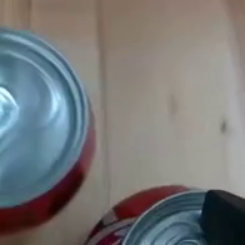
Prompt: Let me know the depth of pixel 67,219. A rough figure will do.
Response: 22cm

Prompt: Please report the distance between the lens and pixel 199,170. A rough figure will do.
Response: 25cm

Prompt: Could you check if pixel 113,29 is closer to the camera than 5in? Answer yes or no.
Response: no

